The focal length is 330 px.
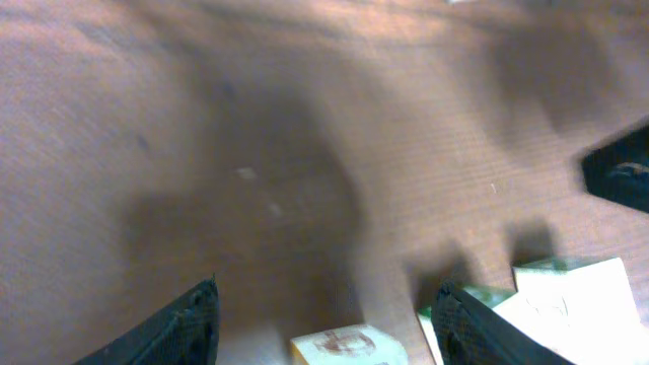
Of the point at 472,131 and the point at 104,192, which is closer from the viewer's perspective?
the point at 104,192

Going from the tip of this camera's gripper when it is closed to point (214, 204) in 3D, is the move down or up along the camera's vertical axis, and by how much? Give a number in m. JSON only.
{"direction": "up", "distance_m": 0.026}

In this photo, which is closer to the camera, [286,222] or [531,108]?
[286,222]

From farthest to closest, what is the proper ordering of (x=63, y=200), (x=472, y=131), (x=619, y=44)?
(x=619, y=44) → (x=472, y=131) → (x=63, y=200)

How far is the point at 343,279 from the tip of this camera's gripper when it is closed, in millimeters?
38

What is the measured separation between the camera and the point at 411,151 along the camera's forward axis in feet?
0.504

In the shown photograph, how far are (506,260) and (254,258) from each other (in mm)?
119

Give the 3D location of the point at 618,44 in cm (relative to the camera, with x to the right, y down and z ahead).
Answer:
(19.4, -9.3, 21.7)

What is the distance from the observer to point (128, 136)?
0.393 feet

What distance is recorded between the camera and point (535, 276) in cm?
16.1

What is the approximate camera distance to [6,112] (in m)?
0.110

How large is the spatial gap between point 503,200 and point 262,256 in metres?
0.121

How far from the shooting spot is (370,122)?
150 mm

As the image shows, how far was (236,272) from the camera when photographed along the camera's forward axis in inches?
4.78

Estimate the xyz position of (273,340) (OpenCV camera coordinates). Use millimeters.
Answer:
(-20, 58, 121)

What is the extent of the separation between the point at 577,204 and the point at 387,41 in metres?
0.135

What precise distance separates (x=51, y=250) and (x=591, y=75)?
0.942 feet

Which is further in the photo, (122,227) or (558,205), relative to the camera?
(558,205)

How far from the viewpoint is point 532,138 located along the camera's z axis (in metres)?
0.178

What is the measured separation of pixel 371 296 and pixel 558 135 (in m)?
0.143

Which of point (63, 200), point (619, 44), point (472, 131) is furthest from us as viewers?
point (619, 44)

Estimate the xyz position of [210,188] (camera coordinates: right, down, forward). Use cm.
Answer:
(-4.4, 0.2, 12.4)

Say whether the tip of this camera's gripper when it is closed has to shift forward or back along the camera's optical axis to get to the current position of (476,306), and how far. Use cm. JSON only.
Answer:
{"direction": "back", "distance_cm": 1.9}

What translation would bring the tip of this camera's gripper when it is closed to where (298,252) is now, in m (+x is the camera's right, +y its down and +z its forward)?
(-0.010, -0.006, 0.034)

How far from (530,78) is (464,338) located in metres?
0.169

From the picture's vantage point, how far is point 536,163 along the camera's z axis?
0.574 ft

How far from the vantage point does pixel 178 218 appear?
0.119 metres
